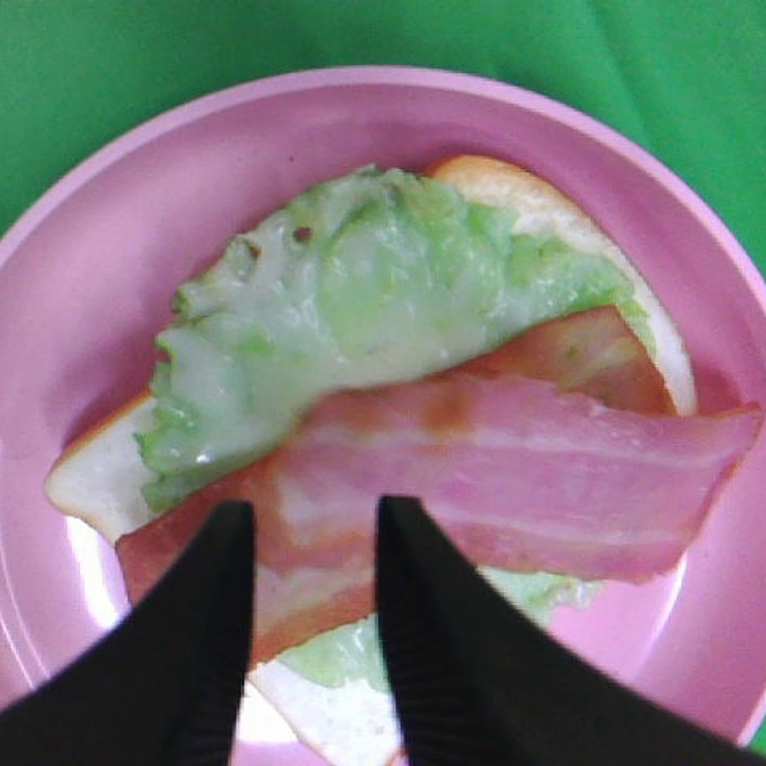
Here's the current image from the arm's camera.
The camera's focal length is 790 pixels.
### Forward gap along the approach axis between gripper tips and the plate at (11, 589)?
Roughly 5.5cm

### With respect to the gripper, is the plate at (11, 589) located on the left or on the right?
Left

